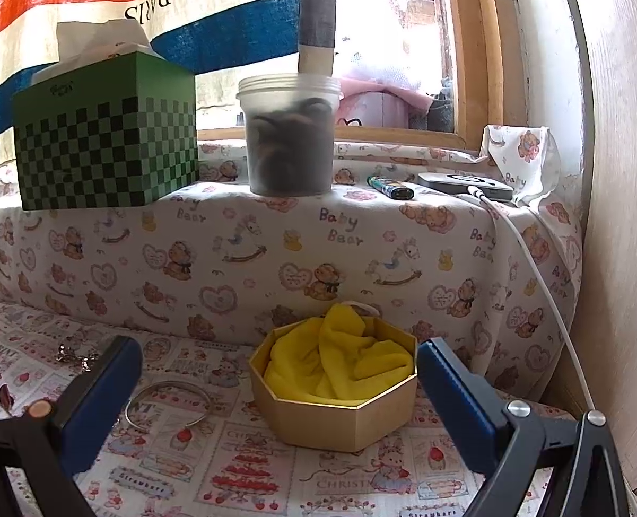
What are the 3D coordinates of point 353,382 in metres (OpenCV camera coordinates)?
(0.028, 0.093, 0.232)

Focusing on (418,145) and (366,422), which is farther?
(418,145)

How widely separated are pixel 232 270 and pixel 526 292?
28.3cm

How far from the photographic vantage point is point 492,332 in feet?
0.853

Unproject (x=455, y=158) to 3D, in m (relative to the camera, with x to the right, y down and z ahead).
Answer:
(0.164, -0.115, 0.347)

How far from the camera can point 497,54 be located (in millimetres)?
308

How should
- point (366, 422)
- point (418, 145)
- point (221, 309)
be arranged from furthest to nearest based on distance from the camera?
point (418, 145) > point (221, 309) > point (366, 422)

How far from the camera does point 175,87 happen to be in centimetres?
26.3

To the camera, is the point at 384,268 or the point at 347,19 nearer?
the point at 384,268

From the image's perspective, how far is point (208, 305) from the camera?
28.7cm

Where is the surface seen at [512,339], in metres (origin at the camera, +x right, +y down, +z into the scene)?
(0.207, 0.086, 0.293)

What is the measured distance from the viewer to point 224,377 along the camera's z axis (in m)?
0.255

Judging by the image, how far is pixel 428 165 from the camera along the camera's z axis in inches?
13.63

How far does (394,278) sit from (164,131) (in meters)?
0.243

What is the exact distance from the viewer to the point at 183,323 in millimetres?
299

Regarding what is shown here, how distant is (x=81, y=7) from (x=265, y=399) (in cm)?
46.8

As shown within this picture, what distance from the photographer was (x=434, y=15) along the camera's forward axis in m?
0.381

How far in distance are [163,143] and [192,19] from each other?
149mm

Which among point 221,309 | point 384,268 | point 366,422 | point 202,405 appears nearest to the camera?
point 366,422

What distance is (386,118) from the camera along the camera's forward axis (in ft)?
1.365

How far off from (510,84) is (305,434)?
426 millimetres

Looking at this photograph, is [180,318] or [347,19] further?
[347,19]

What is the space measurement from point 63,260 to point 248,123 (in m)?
0.252
